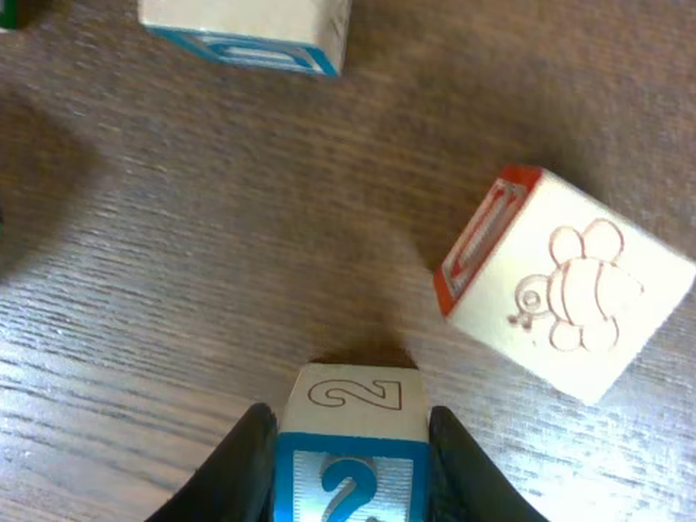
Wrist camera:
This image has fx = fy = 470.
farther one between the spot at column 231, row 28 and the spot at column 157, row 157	the spot at column 157, row 157
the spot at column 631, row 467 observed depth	11.6 cm
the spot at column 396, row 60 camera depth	10.1 cm
